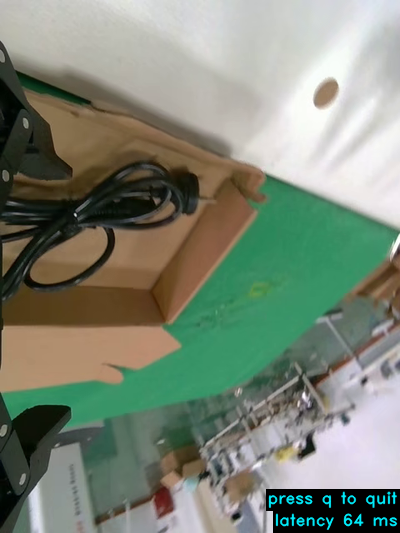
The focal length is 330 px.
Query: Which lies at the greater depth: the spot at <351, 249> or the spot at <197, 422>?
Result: I think the spot at <197, 422>.
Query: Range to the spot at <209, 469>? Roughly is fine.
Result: Close to 5.1 m.
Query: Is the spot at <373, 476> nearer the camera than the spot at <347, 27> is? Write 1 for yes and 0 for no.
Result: 0
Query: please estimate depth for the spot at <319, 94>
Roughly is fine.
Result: Around 0.3 m.
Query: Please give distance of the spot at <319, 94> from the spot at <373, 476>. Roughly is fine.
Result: That's roughly 5.1 m.
